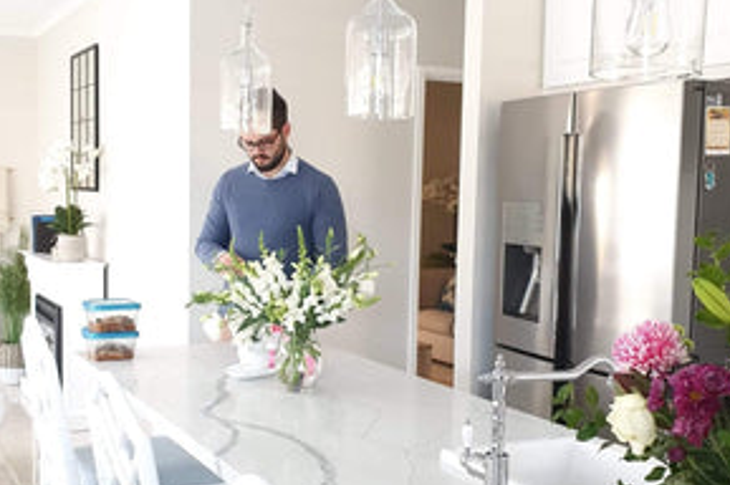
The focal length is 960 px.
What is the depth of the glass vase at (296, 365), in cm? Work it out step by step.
Endpoints: (292, 339), (292, 391)
Physical size ≈ 13.9 cm
Apparent size = 391 - 339 = 52 px
Distance from the camera = focal length · physical size / apparent size = 960 · 13.9 / 52 = 256.6 cm
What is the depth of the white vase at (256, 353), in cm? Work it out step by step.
Endpoints: (236, 355), (276, 355)
Physical size ≈ 11.2 cm
Apparent size = 276 - 236 = 40 px
Distance from the camera = focal length · physical size / apparent size = 960 · 11.2 / 40 = 268.8 cm
